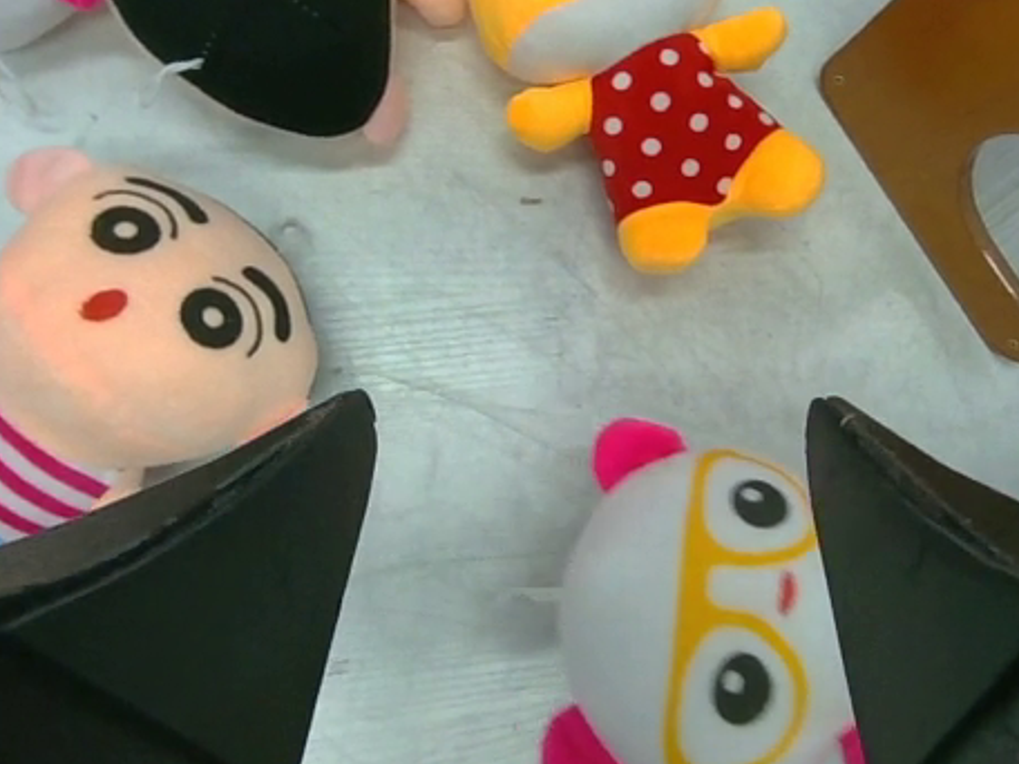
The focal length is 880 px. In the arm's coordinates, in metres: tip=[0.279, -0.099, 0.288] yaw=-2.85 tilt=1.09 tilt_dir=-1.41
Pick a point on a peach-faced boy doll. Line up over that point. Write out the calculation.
Peach-faced boy doll: at (139, 340)
Where the gripper would land: (477, 454)
Gap right in the picture ≈ -0.121 m
Gap up in the picture ≈ 0.033 m
Picture right, in the arm's axes = (cos(yaw), sin(yaw)) = (cos(-2.85), sin(-2.85)) = (-0.958, -0.287)
Picture up, in the arm's axes = (-sin(yaw), cos(yaw)) = (0.287, -0.958)
Move = gap right · picture right + gap up · picture up = -0.121 · (-0.958, -0.287) + 0.033 · (0.287, -0.958) = (0.125, 0.003) m
New position = tip + move = (0.279, -0.099) + (0.125, 0.003) = (0.404, -0.096) m
Length of the move = √(0.125² + 0.003²) = 0.125 m
Lined up already (within 0.02 m)? 0.125 ≥ 0.02, so no
